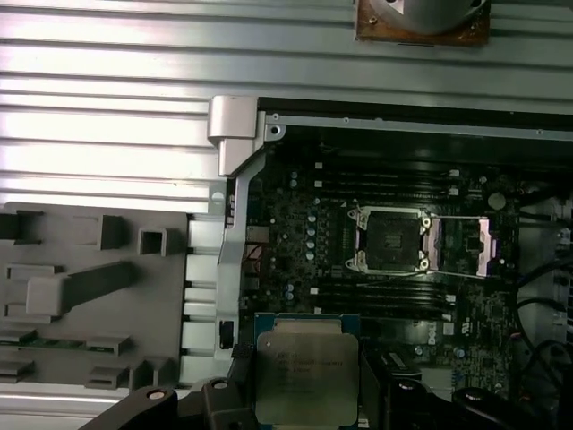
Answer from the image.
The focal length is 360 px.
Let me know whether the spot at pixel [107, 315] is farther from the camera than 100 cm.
No.
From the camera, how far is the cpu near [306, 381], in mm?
146 mm.
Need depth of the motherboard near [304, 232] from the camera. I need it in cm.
39.6 cm.
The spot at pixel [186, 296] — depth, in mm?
417 mm.
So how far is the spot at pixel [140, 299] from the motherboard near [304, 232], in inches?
8.1 in.
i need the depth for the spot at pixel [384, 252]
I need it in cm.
39.5 cm.
